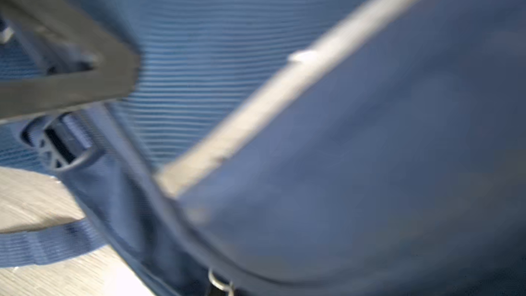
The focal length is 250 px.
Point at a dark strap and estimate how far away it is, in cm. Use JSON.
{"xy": [55, 244], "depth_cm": 18.6}
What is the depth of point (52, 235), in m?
0.19
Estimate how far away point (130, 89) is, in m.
0.08
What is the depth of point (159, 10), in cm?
8.6
